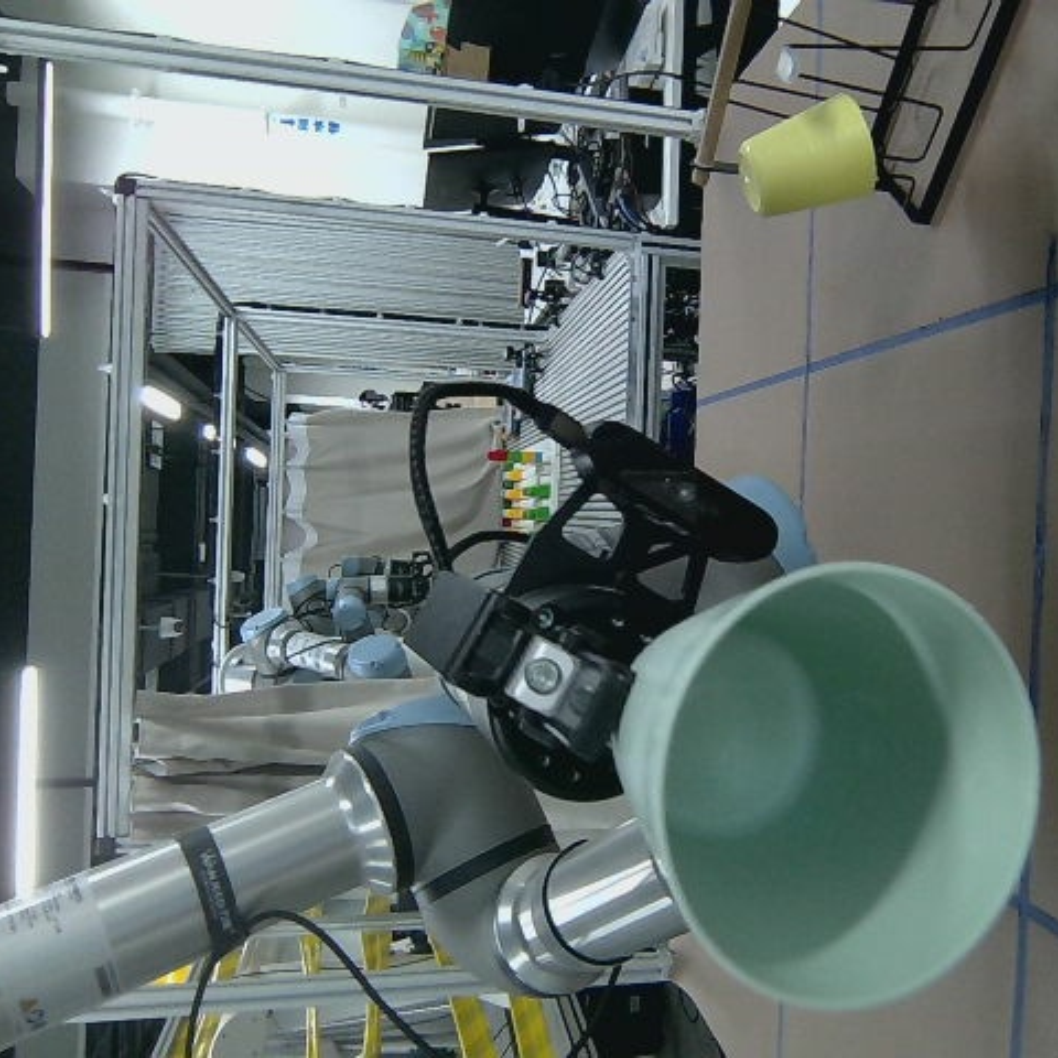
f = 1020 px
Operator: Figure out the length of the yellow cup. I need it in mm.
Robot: 95 millimeters
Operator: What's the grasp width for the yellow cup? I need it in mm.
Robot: 63 millimeters
